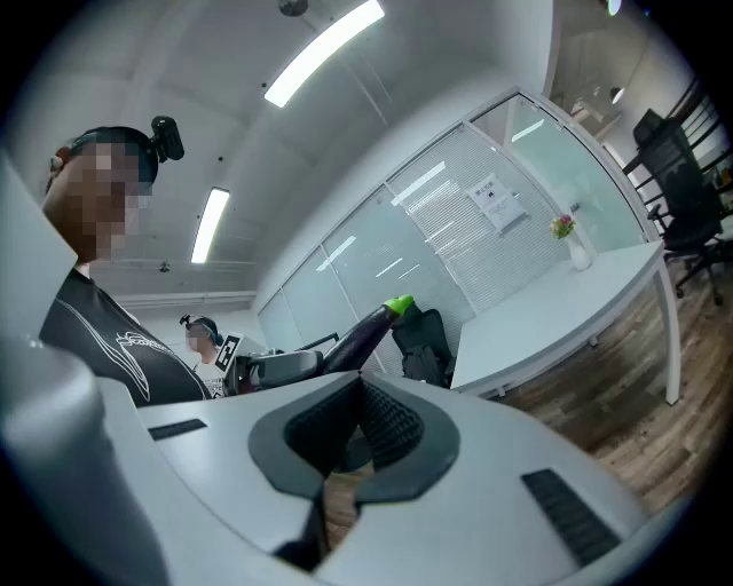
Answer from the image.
How far into the scene is pixel column 378, row 187, counting from the camera? Answer in metres. Digits only. Answer: 1.79
How far into the scene is pixel column 253, row 315, counting from the camera? Answer in metres. Digits only. Answer: 3.38
How far into the scene is pixel column 339, row 274, counting from the camera? Answer in metres. Digits only. Answer: 2.12
How far into the scene is pixel column 386, row 272, counting from the camera? Answer in metres. Digits only. Answer: 1.81
How far into the scene is pixel column 414, row 255, counting from the camera? Answer in metres. Digits only. Answer: 1.66
